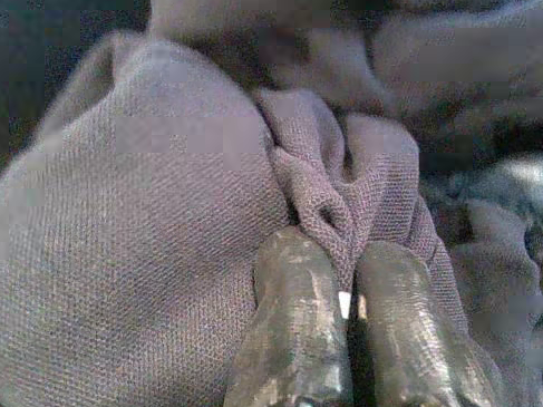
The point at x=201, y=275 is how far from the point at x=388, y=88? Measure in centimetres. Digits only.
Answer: 8.0
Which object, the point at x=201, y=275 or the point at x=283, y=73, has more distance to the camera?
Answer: point at x=283, y=73
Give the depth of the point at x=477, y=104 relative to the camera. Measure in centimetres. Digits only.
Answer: 13.6
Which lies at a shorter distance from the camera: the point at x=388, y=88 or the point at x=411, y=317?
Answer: point at x=411, y=317
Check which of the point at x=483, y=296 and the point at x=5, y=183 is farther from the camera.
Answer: point at x=483, y=296
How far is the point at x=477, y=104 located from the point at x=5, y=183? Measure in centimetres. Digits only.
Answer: 12.8
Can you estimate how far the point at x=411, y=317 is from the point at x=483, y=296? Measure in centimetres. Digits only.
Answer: 8.7
